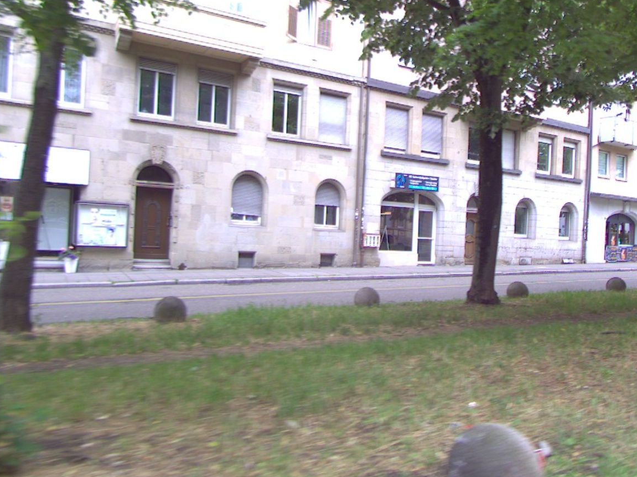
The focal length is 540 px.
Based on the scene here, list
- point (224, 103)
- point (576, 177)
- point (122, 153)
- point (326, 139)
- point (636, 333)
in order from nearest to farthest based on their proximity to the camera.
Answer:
1. point (636, 333)
2. point (122, 153)
3. point (224, 103)
4. point (326, 139)
5. point (576, 177)

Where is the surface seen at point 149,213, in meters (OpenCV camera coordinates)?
(-5.34, -0.79, 17.86)

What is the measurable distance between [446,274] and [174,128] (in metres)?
9.91

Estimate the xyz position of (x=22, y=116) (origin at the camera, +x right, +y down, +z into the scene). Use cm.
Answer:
(-819, -327, 1582)

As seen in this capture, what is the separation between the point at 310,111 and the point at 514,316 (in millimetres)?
13100

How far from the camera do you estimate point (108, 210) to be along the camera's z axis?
16.8 m

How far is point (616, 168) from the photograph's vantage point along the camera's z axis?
2859 centimetres

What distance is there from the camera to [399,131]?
21.7m

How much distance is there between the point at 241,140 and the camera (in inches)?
733

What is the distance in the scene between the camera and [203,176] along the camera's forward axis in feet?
59.5

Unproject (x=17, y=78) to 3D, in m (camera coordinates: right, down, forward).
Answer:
(-8.27, -4.25, 15.72)

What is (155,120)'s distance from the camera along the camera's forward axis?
17363 millimetres

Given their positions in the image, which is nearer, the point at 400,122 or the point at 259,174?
the point at 259,174

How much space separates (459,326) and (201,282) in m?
9.35

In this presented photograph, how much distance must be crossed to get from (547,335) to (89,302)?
8.59 m

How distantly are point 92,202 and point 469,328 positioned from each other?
13.4 metres

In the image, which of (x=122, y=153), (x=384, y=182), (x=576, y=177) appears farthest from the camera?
(x=576, y=177)

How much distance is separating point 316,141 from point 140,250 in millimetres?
6983

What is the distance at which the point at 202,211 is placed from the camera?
18159 millimetres

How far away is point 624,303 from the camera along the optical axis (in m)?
9.86

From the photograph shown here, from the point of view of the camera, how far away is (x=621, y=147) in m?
28.3

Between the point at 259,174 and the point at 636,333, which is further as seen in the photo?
the point at 259,174

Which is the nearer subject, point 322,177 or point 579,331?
point 579,331
